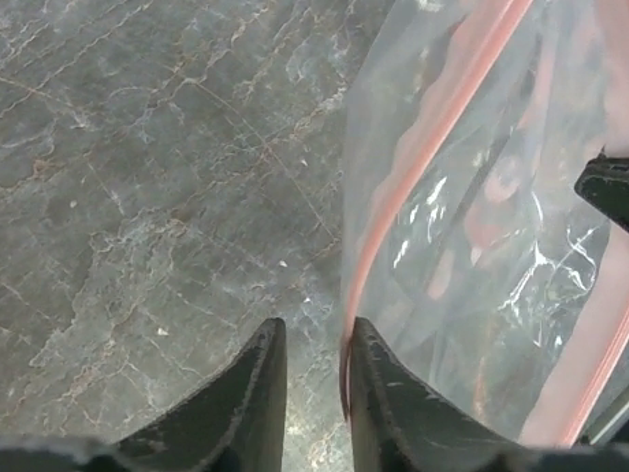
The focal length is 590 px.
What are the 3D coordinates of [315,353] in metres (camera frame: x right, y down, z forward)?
(0.000, 0.065, 0.325)

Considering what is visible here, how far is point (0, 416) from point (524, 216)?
0.32 meters

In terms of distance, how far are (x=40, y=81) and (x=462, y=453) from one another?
27.4 cm

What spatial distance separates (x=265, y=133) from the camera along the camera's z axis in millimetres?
322

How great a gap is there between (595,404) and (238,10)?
0.35 meters

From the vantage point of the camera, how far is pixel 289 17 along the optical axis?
332mm

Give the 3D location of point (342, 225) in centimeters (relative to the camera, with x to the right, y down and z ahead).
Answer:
(1.6, -0.6, 33.6)

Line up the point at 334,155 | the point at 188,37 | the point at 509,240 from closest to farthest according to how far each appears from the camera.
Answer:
the point at 188,37 → the point at 334,155 → the point at 509,240

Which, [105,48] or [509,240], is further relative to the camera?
[509,240]

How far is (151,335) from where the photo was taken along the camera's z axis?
0.29 metres

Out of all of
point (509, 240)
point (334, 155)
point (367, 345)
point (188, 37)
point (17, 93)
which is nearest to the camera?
point (367, 345)

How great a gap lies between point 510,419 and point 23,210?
12.10 inches

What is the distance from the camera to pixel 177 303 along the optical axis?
0.30m

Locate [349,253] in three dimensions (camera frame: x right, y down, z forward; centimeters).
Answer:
(2.0, 1.0, 33.7)

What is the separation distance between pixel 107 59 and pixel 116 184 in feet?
0.20

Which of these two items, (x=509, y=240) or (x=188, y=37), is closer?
(x=188, y=37)

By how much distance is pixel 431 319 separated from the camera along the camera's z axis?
1.156 feet

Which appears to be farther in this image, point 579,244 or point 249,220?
point 579,244

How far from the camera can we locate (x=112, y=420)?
0.931 feet

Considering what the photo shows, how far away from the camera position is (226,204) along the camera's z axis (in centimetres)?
31.2

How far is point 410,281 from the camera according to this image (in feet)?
1.14

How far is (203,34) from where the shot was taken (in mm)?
312

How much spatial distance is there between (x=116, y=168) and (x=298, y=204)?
0.10m
